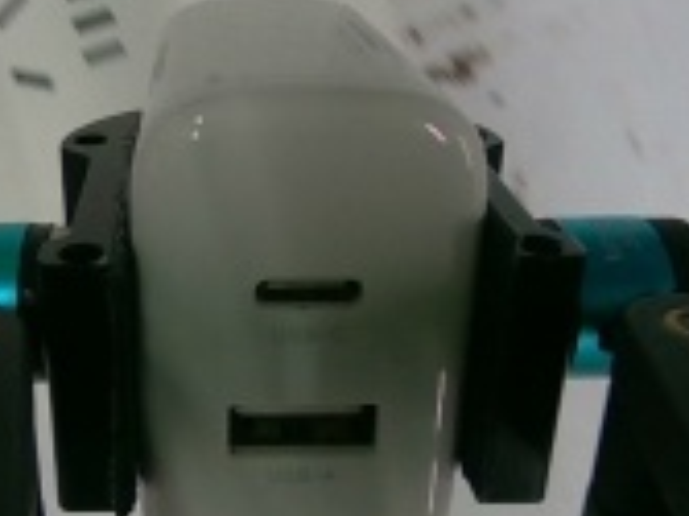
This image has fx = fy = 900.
For the white charger at 299,311 versus the spot at pixel 583,476, closer to the camera is the white charger at 299,311.
Seen from the camera, the spot at pixel 187,196 lies at a depth of 8.0 cm.
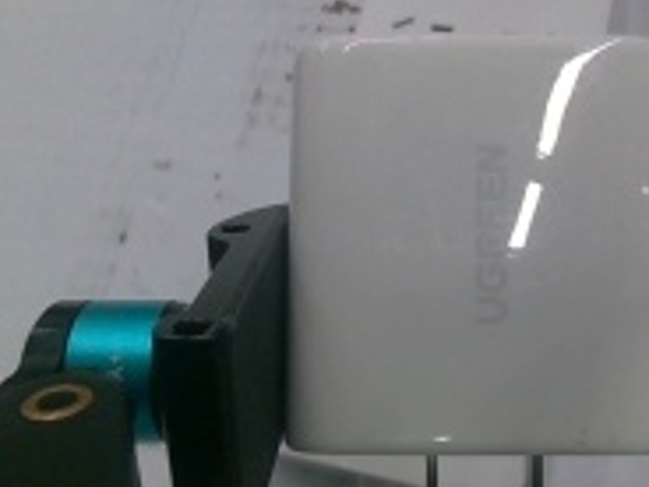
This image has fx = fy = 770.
For the spot at pixel 132,206 versus the spot at pixel 619,202, closer to the camera is the spot at pixel 619,202.
Seen from the camera, the charger at 484,248 lies at a depth of 9.0 cm.
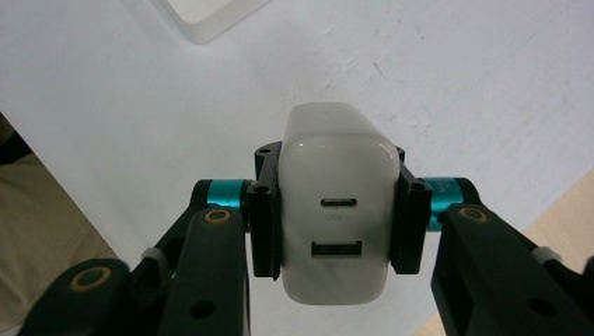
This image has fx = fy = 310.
For the spot at pixel 27,90 versus the white charger at 335,203, closer to the camera is the white charger at 335,203.
Seen from the camera, the spot at pixel 482,14 lies at a depth of 25.7 cm.
